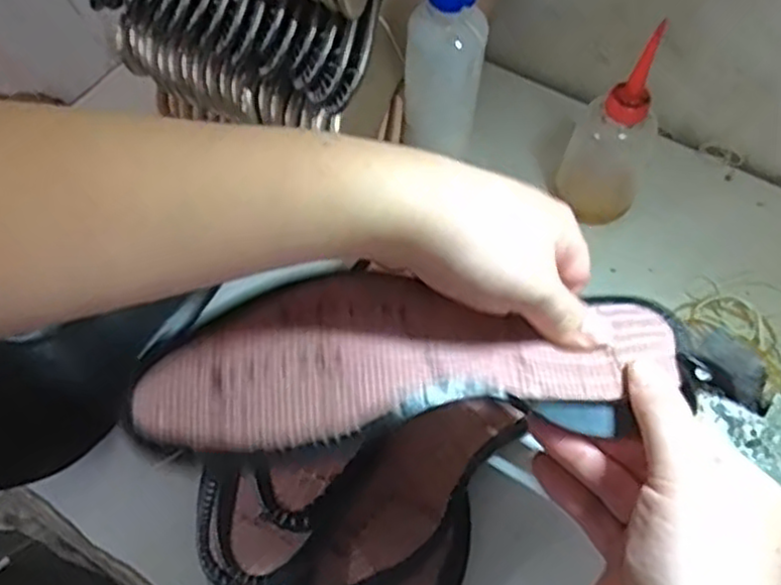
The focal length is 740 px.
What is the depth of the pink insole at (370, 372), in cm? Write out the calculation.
Edges: (131, 397), (664, 317)
Physical size ~ 22.6 cm
Size in the image = sqrt((664 - 131)**2 + (397 - 317)**2) = 539 px
Distance = focal length * physical size / size in the image = 740 * 22.6 / 539 = 31.0 cm
